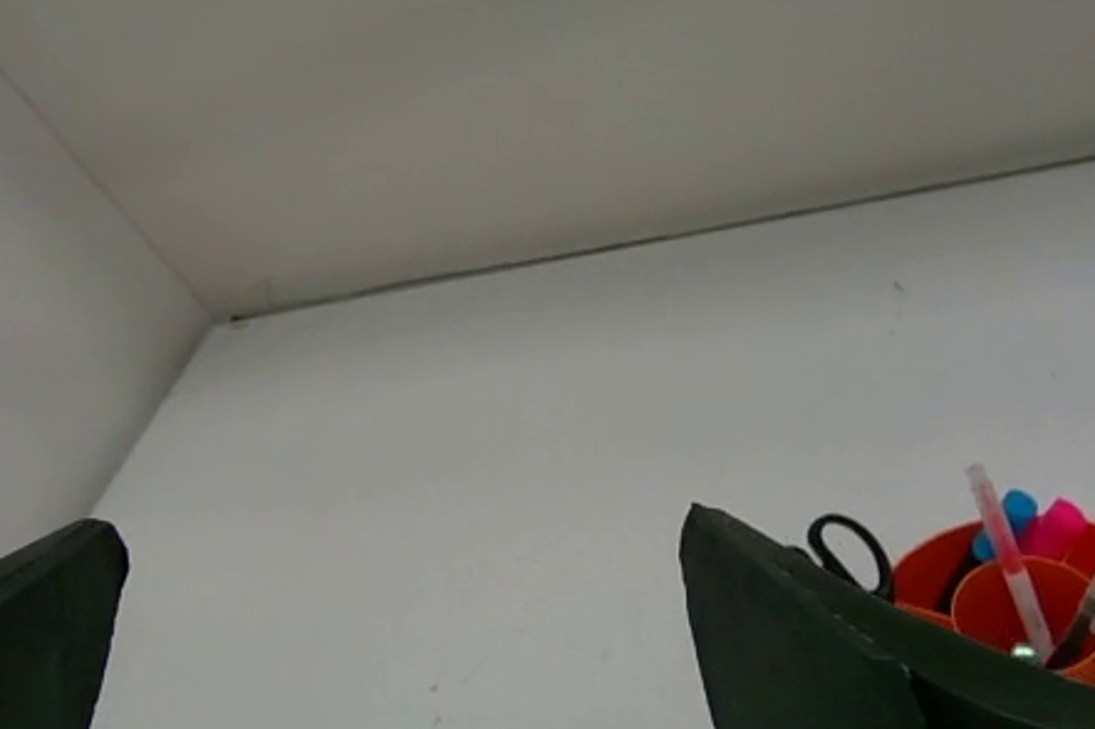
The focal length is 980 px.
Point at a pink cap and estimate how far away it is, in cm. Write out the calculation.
Position in the image: (1054, 534)
Opposite edges: (1034, 553), (1078, 510)
Size in the image = sqrt((1078 - 1034)^2 + (553 - 510)^2) = 62 px
True size: about 2.8 cm
Distance from the camera = focal length * true size / size in the image = 980 * 2.8 / 62 = 44.3 cm
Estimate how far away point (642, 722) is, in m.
0.614
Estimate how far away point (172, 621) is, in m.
0.899
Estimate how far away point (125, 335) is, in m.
1.225
